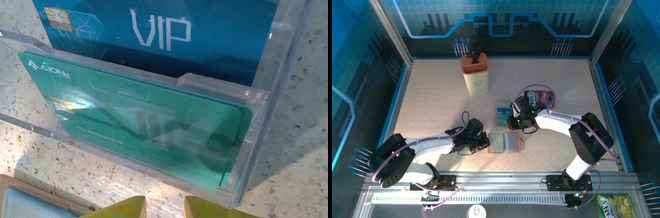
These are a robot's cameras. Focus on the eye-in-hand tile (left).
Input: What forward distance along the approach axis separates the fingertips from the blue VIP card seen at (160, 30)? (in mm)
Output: Looks like 8 millimeters.
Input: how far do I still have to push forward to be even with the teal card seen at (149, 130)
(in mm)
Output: 11 millimeters forward.
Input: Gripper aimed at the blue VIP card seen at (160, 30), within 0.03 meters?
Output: No.
